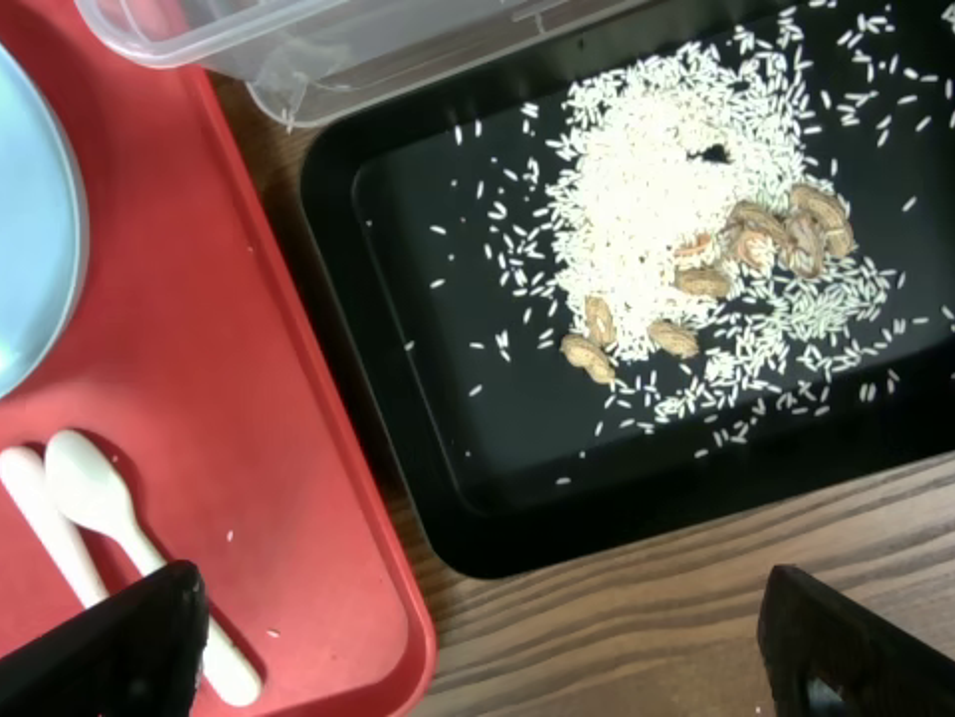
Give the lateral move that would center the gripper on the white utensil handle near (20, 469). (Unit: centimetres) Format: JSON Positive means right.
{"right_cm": -21.5}

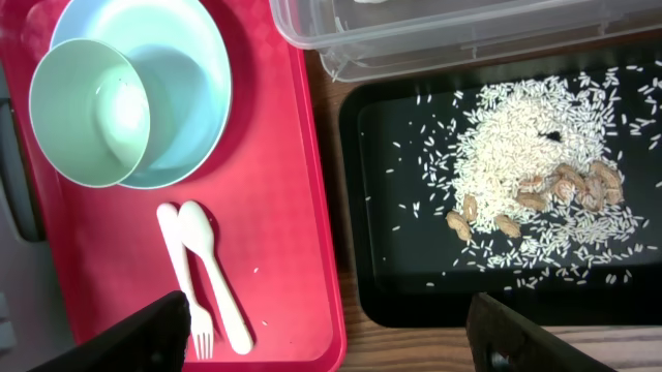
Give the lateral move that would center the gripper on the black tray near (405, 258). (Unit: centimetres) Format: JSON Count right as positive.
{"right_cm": 6.6}

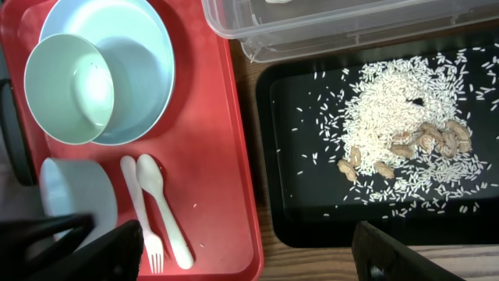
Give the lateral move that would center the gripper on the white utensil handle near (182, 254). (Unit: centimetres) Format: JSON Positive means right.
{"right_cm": -8.4}

